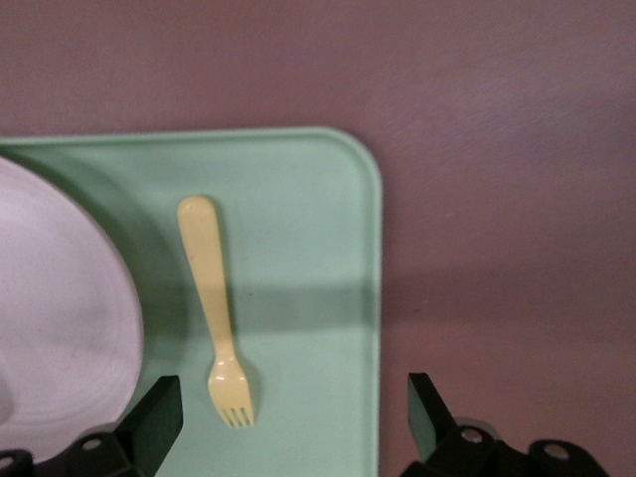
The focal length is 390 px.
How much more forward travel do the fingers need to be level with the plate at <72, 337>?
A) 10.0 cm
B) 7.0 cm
B
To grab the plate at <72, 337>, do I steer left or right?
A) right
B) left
B
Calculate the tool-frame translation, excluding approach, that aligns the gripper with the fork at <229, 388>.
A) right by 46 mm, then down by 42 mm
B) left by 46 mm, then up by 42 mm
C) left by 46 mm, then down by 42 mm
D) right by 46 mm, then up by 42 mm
C
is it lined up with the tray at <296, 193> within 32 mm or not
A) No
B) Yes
A
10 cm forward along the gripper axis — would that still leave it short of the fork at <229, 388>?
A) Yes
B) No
B
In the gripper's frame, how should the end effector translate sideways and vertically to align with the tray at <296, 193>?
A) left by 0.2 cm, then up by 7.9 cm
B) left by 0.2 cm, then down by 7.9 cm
A
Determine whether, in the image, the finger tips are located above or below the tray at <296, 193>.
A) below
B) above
A
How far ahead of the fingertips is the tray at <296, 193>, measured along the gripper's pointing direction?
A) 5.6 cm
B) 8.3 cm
A
